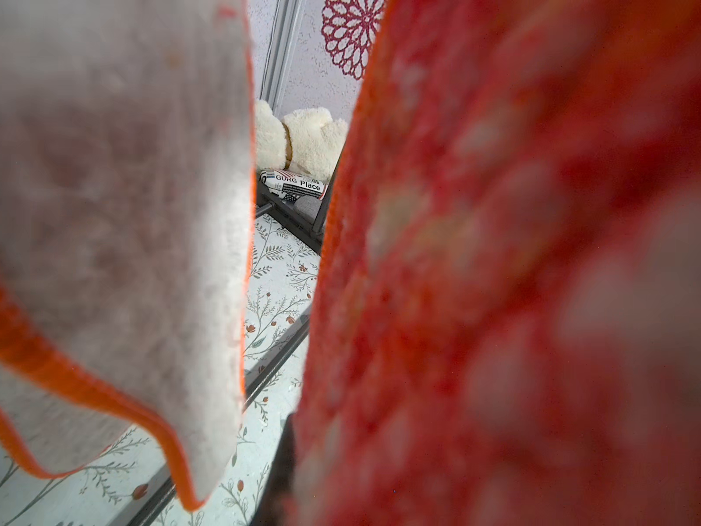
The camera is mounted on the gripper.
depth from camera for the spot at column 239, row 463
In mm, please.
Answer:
Roughly 261 mm from the viewpoint.
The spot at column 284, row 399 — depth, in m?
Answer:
It's about 0.312 m away.
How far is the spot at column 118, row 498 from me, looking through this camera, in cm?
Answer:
21.3 cm.
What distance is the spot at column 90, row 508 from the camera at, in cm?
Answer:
20.4 cm from the camera.
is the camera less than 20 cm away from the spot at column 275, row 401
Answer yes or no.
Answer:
No.
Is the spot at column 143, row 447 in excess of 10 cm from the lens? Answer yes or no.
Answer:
Yes.
